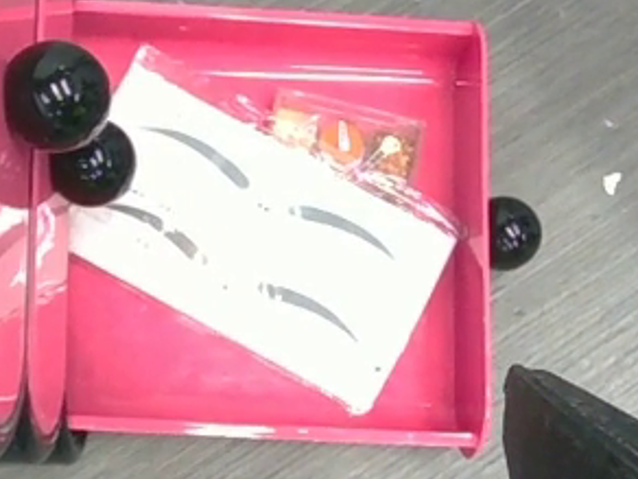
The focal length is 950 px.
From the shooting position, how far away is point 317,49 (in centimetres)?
40.8

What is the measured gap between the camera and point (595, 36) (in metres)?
0.442

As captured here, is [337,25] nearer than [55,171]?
No

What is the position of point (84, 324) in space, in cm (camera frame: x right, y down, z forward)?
(-9.7, 3.5, 38.1)

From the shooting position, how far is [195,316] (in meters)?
0.383

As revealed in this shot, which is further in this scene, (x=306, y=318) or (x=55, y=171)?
(x=306, y=318)

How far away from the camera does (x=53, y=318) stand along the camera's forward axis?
30.9 centimetres

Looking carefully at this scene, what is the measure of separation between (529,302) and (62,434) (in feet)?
0.664

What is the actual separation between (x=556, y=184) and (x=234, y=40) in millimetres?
153

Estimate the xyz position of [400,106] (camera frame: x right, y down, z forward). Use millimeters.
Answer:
(34, -57, 414)

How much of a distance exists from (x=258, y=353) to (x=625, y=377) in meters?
0.155

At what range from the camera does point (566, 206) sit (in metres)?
0.422

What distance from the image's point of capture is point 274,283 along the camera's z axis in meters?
0.385

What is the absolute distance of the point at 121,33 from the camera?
0.393 meters

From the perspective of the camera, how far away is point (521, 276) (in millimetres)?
414

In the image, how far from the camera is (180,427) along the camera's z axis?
0.345 meters

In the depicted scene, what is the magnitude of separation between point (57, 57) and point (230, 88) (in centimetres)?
15.8

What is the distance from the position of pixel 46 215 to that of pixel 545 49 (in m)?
0.247

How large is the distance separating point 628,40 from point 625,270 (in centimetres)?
10.7

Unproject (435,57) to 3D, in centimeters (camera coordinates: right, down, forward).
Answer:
(4.9, -7.7, 41.1)
